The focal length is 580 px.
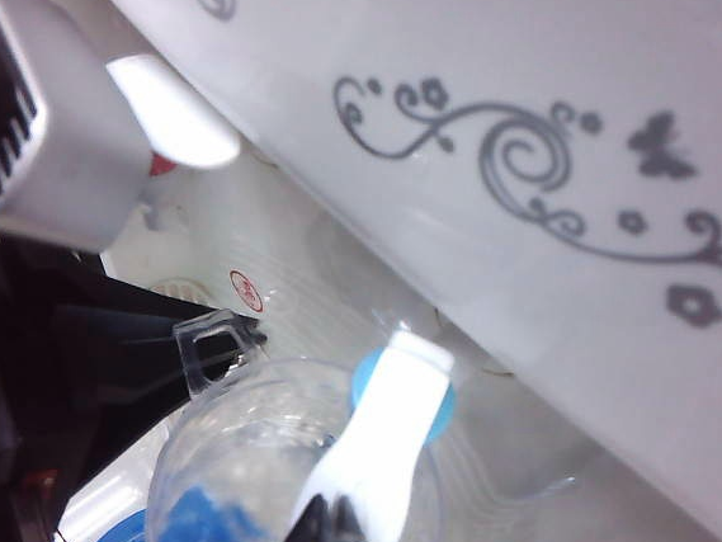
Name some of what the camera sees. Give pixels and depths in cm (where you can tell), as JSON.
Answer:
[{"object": "mug", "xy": [289, 480]}, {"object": "outlet", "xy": [440, 413]}, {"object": "switch", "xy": [378, 420], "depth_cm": 10.3}]

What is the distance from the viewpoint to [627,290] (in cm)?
7.3

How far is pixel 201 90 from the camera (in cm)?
12.4

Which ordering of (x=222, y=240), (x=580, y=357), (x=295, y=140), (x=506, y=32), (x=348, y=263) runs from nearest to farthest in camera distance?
(x=506, y=32), (x=580, y=357), (x=295, y=140), (x=348, y=263), (x=222, y=240)

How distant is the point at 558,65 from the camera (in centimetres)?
6.3

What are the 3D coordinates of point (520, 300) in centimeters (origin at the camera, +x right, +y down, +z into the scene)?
(2.5, 0.4, 8.8)

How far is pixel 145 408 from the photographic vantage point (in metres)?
0.171

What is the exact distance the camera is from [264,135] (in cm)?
11.5

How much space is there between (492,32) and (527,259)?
32 mm

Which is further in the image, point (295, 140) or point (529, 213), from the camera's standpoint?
point (295, 140)

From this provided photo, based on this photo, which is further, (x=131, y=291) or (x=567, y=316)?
(x=131, y=291)

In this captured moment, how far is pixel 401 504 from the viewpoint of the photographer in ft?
0.315

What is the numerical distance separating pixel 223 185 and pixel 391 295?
9.3cm

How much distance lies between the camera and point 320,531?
0.282 ft

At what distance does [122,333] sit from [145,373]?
1.4 centimetres

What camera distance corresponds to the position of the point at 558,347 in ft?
0.289

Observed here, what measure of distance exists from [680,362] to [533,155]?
3.3 centimetres

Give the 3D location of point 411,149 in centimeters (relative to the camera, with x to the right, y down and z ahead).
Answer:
(0.8, -1.8, 8.7)
